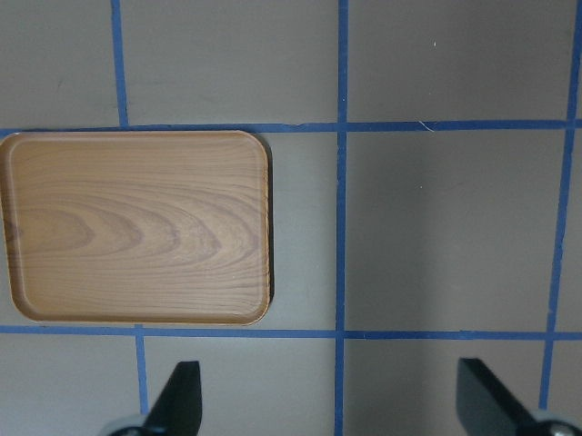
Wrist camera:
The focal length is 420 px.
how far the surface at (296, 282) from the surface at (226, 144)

17.6cm

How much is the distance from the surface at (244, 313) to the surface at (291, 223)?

12.1cm

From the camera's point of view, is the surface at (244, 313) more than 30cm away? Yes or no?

yes

